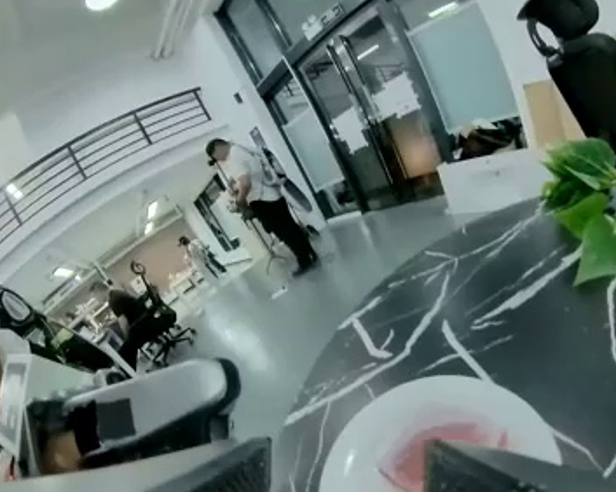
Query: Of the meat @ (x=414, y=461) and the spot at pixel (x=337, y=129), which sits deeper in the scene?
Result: The spot at pixel (x=337, y=129), it's more distant.
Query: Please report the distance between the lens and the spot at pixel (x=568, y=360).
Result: Close to 12.9 cm.
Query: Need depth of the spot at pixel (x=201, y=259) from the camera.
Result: 567.2 cm.
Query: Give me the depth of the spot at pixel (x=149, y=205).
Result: About 588.1 cm.
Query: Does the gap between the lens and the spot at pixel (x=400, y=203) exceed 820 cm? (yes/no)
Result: no
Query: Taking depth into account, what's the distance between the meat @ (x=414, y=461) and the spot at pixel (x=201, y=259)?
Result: About 603.9 cm, straight-line.
